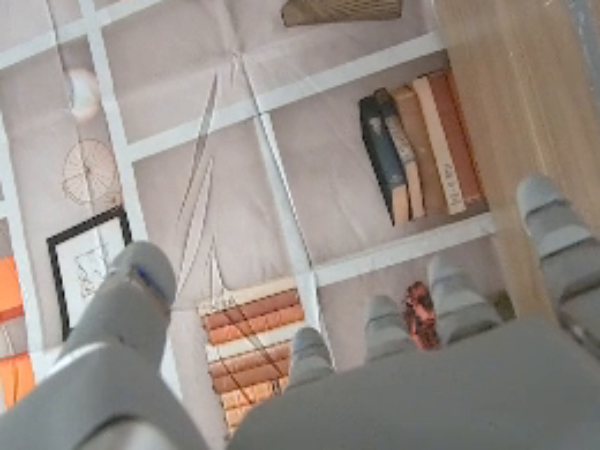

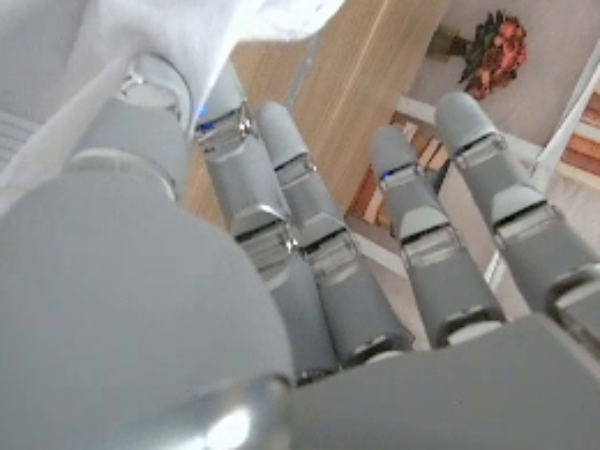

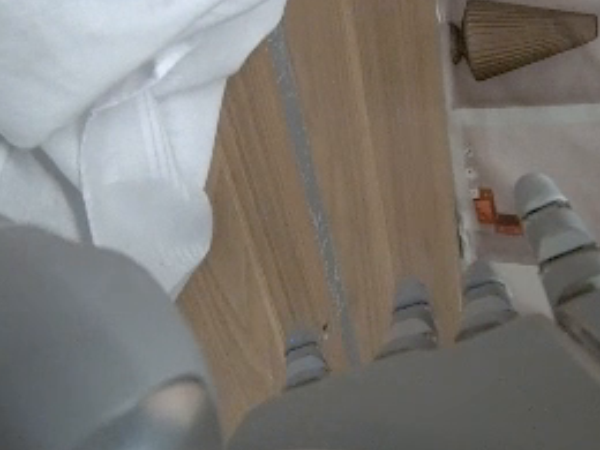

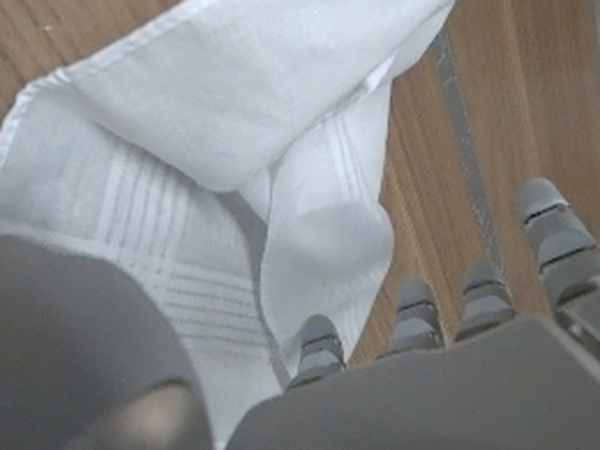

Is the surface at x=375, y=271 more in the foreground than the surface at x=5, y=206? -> No
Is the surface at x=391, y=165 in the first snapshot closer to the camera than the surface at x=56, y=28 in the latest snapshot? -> No
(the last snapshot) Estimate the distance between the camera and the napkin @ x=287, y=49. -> Approximately 13.4 cm
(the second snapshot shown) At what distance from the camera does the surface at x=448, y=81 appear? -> Approximately 63.7 cm
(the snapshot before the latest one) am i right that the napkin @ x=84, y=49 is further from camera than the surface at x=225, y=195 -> No
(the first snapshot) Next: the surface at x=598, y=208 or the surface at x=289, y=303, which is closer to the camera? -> The surface at x=598, y=208
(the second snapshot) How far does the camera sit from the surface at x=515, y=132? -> Approximately 59.6 cm
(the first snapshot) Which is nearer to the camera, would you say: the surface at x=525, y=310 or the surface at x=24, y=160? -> The surface at x=525, y=310
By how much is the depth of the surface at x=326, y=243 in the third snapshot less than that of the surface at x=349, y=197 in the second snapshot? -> 24.2 cm
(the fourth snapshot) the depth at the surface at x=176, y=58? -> Approximately 13.2 cm
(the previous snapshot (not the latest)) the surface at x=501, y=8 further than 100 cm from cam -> No
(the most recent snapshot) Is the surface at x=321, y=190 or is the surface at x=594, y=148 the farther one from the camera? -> The surface at x=594, y=148
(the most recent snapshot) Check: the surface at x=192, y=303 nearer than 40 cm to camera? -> Yes
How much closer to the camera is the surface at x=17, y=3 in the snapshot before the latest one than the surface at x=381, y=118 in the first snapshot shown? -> 35.3 cm
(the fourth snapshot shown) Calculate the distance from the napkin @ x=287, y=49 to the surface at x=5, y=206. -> Approximately 9.2 cm
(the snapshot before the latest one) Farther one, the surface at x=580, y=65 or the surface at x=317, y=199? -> The surface at x=580, y=65
